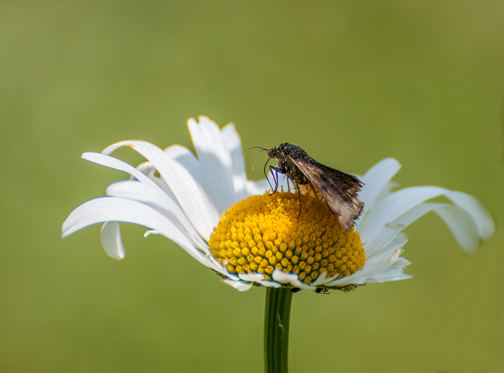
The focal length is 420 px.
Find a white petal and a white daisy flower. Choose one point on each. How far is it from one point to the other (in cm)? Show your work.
White petal: at (129, 215), depth: about 4.3 cm
White daisy flower: at (264, 216), depth: about 4.6 cm
Difference across the image: about 1.4 cm
Depth difference = 4.6 - 4.3 = 0.3 cm
Distance = sqrt(difference across the image^2 + depth difference^2) = sqrt(1.4^2 + 0.3^2) = 1.4 cm
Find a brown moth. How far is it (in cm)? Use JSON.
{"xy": [319, 182], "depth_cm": 4.4}
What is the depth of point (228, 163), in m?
0.063
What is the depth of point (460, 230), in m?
0.055
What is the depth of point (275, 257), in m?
0.044
